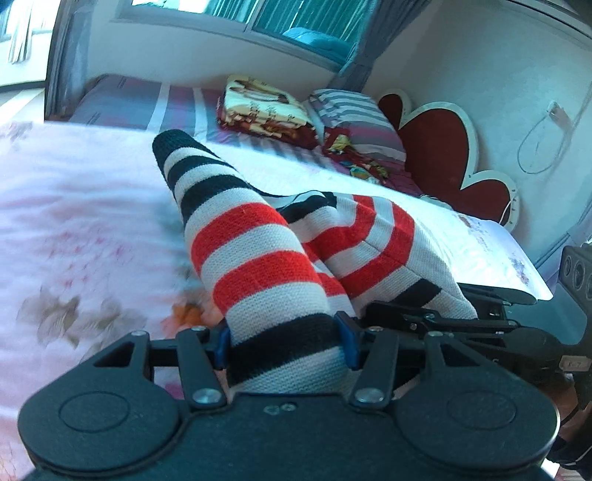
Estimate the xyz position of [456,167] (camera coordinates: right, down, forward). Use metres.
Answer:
(0.935, -0.473, 1.305)

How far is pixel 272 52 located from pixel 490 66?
4.507 ft

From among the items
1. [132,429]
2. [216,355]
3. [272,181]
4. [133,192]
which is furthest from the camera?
[272,181]

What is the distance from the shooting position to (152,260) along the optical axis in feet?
0.77

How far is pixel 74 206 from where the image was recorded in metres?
0.23

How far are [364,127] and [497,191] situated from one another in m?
0.80

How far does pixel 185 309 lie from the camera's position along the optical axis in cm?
22.0

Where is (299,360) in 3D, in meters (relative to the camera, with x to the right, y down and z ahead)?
(0.003, 0.046, 0.108)

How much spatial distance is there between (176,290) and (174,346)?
5.95 inches

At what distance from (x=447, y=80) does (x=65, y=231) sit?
79.57 inches

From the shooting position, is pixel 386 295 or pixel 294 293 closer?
pixel 294 293

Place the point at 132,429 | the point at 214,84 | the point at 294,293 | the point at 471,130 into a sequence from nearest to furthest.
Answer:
the point at 132,429
the point at 294,293
the point at 471,130
the point at 214,84

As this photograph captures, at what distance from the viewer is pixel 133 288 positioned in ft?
0.69

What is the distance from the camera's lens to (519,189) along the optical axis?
3.290 ft

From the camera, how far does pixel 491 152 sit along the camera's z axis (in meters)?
1.14

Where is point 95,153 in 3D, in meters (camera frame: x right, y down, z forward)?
(-0.272, -0.134, 0.291)

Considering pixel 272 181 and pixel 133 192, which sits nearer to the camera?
pixel 133 192

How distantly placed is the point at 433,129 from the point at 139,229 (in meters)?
1.73

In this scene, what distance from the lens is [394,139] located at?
1.39 m

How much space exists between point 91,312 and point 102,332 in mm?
21

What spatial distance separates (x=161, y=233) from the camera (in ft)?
0.86

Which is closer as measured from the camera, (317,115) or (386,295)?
(386,295)

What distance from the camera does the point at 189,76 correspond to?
1.32 meters
